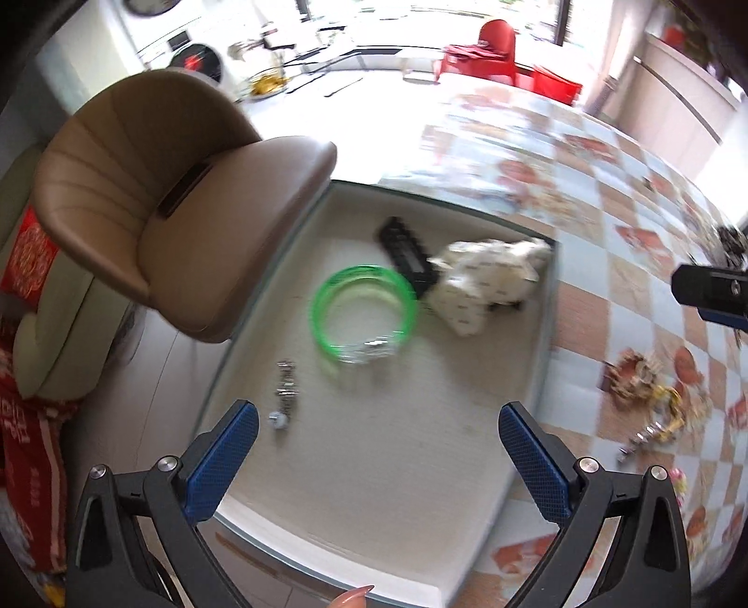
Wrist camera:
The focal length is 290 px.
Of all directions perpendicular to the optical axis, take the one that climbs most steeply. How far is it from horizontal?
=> 25°.
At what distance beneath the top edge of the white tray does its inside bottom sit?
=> 25 mm.
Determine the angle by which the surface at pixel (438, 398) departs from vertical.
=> 89°.
